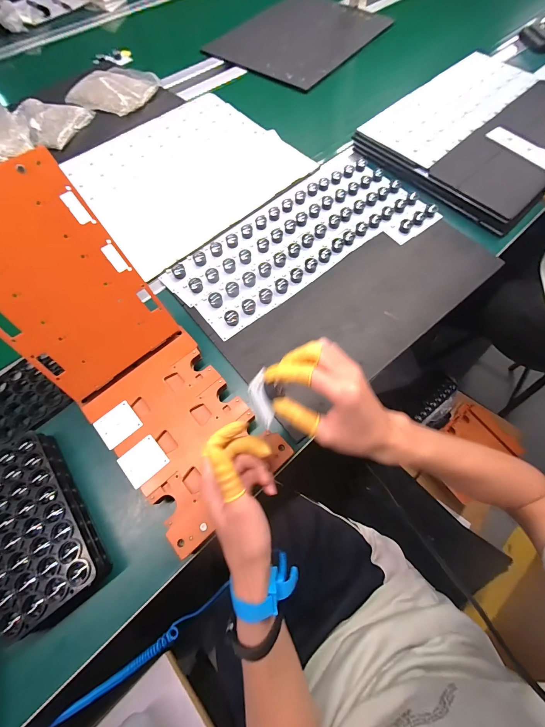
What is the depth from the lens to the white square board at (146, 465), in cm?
35.7
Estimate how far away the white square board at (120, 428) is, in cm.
37.5
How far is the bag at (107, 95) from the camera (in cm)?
70.7
